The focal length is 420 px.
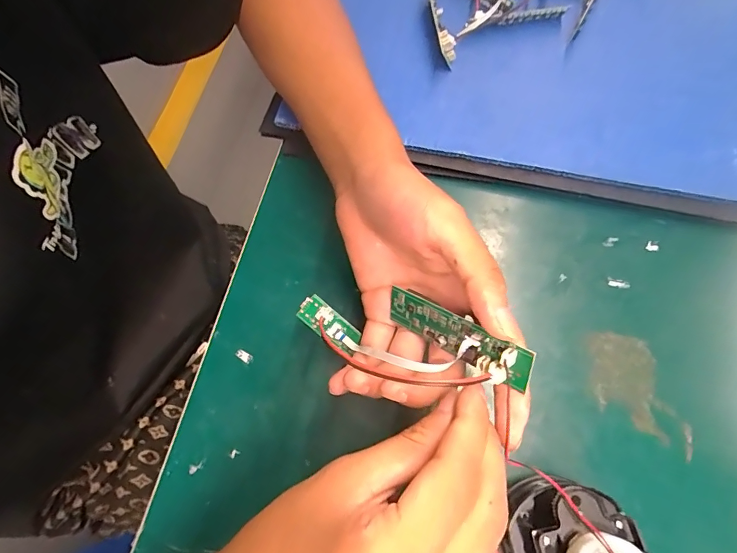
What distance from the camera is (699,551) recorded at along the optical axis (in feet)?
0.739

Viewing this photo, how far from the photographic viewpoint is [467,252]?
182mm

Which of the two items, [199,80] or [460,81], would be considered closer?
[460,81]

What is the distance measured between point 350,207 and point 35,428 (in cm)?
26.9

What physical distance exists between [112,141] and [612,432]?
36.4cm

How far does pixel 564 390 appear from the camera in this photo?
0.852 ft

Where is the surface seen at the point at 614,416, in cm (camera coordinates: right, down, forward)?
(14.9, 8.5, 25.3)

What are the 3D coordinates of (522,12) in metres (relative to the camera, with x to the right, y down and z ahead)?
(0.123, -0.211, 0.334)

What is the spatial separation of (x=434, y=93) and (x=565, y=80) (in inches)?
3.97

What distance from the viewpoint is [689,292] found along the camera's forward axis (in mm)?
275

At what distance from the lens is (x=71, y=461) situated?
34.9 cm

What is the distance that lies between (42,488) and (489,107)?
47.7cm

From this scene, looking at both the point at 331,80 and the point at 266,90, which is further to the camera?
the point at 266,90

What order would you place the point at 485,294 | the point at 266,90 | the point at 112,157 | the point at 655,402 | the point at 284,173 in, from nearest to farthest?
the point at 485,294, the point at 655,402, the point at 112,157, the point at 284,173, the point at 266,90

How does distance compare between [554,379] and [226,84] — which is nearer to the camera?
[554,379]

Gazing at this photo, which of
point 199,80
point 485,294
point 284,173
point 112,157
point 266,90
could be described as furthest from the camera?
point 266,90

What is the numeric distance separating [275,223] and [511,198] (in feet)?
0.580

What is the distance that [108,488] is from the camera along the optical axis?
0.372 meters

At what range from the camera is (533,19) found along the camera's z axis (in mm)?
342

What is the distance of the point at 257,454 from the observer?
0.828 ft

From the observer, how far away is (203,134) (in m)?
1.406

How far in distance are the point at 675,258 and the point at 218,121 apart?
55.67 inches

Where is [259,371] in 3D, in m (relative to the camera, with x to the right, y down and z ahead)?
(-0.071, 0.062, 0.273)
